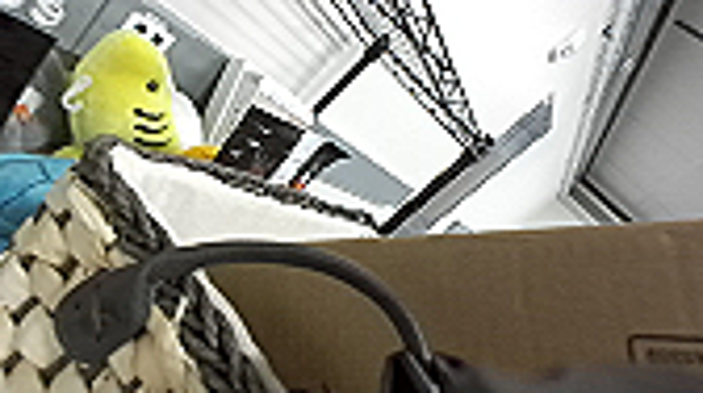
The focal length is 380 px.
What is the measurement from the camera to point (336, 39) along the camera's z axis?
2.496 feet

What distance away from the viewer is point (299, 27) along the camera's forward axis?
0.695 metres

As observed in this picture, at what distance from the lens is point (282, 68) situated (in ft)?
2.396

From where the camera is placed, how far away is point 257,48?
0.674m

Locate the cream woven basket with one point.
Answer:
(48,269)

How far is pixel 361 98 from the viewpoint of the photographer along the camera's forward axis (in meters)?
0.908

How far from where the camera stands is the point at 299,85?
0.777 metres

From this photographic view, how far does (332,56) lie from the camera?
0.779 metres
